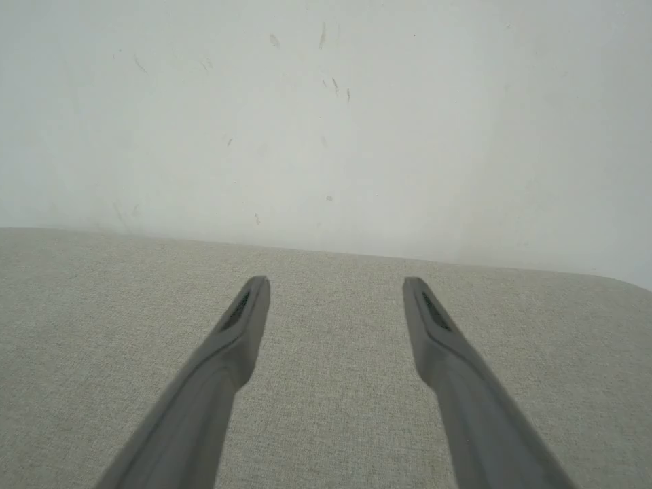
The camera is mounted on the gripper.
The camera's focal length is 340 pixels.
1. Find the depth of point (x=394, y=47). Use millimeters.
401 mm
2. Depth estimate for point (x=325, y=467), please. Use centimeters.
22 cm
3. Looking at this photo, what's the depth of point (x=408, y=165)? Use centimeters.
48 cm
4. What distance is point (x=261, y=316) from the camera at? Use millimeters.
96 mm
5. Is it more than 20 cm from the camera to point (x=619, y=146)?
yes
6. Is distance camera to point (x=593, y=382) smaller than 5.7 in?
no
